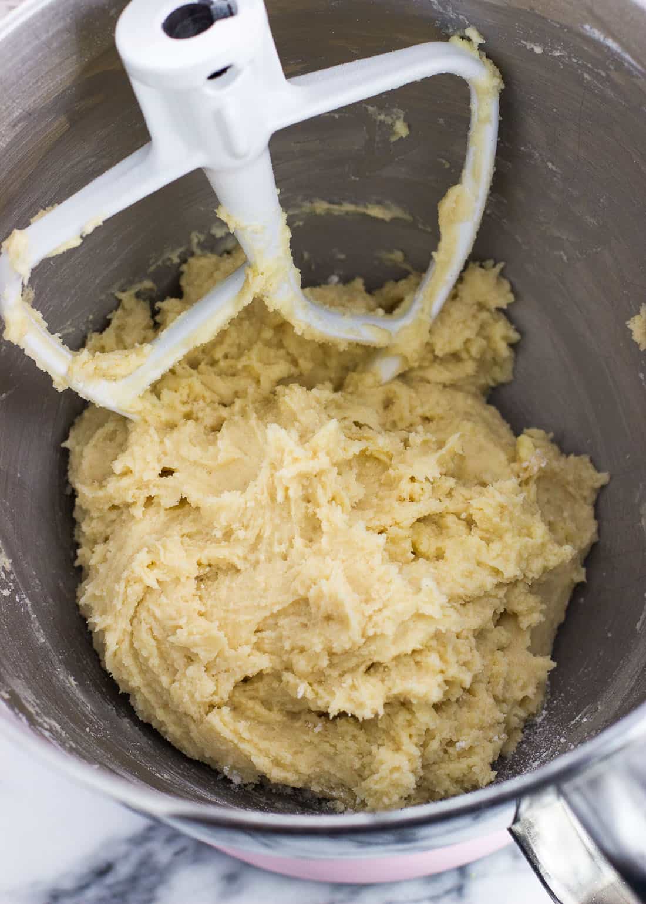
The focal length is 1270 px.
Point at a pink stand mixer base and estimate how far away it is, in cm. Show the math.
Pixel: (378, 863)
Edge pixels: (224, 852), (508, 842)
Span in pixels = √((508 − 224)² + (852 − 842)²) = 284 px
Real span ≈ 12.5 cm
Distance = focal length × real span ÷ span in pixels = 1270 × 12.5 ÷ 284 = 55.9 cm
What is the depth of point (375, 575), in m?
0.593
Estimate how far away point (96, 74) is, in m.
0.577
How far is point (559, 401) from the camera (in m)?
0.697
